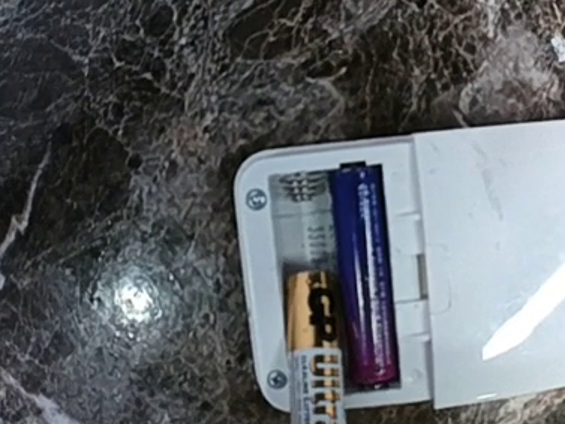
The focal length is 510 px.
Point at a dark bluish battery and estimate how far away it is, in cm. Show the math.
Location: (355, 186)
Edge pixels: (355, 167), (374, 387)
Size in pixels = √((374 − 355)² + (387 − 167)²) = 221 px
Actual size ≈ 4.3 cm
Distance from the camera = focal length × actual size / size in pixels = 510 × 4.3 / 221 = 9.9 cm
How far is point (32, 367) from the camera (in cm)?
11.4
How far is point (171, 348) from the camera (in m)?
0.112
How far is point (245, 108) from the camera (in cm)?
11.1
